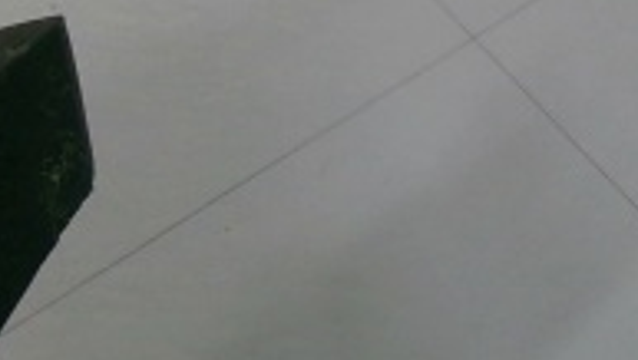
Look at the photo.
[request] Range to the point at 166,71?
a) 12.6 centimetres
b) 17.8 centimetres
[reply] b
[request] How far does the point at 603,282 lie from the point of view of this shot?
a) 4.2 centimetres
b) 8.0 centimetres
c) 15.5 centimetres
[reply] c
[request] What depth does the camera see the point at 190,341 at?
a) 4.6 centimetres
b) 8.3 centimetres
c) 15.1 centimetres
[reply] c
